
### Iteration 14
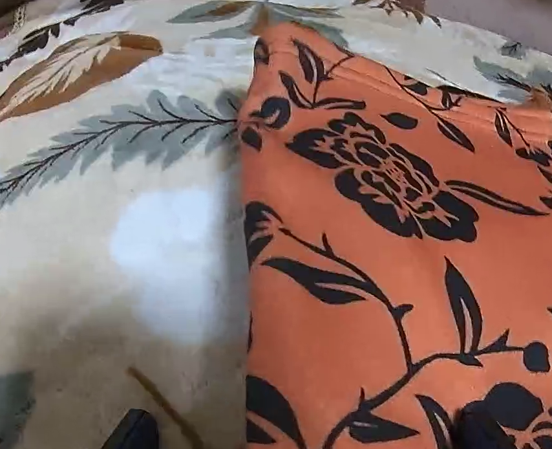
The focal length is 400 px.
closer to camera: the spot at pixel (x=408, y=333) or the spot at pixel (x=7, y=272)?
spot at pixel (x=408, y=333)
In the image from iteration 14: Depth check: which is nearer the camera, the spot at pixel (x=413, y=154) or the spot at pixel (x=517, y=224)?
spot at pixel (x=517, y=224)

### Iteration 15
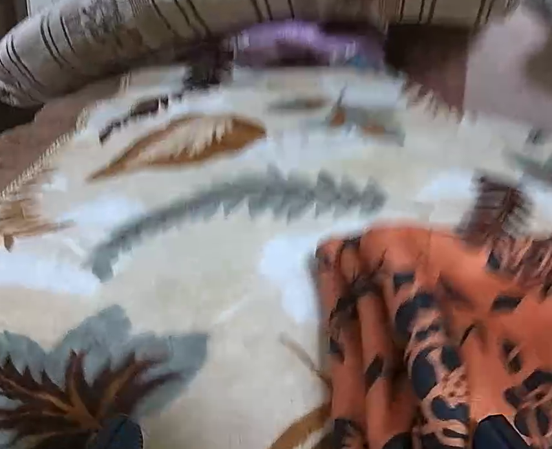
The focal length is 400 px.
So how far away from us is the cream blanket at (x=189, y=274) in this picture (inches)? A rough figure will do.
9

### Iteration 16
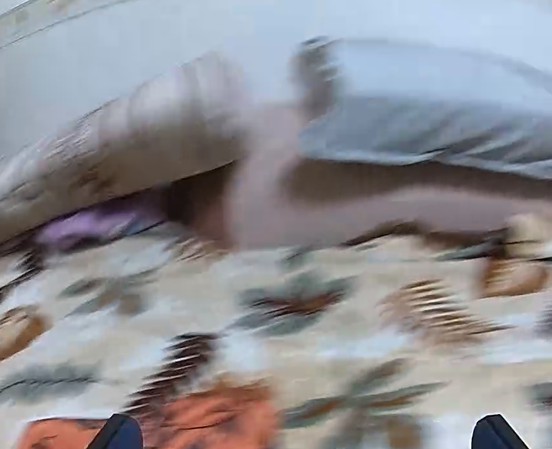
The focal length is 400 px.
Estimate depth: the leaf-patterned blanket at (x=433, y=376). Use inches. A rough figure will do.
15
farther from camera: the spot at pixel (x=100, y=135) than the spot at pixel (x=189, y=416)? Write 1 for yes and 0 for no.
1
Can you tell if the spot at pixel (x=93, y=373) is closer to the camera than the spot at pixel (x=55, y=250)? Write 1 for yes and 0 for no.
1
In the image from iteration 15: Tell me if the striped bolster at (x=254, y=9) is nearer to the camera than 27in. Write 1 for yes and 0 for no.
1
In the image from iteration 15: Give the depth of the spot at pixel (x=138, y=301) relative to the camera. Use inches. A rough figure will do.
8
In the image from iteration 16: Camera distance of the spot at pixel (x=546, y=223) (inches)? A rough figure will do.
22
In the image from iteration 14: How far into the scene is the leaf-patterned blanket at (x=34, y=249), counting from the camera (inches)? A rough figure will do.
6
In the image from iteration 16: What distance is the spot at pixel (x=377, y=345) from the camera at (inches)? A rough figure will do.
16
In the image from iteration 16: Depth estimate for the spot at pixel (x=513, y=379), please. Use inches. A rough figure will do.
14
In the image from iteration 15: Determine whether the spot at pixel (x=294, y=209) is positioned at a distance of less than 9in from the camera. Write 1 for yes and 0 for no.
0
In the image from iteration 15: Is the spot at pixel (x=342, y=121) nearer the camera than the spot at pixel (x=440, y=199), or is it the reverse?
spot at pixel (x=440, y=199)
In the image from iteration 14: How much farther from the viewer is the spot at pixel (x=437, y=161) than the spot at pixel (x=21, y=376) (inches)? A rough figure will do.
2
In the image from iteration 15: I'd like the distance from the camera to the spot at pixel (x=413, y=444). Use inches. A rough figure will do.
4
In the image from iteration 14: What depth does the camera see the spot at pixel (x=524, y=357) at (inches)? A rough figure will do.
4
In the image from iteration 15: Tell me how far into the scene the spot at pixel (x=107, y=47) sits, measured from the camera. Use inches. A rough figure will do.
18
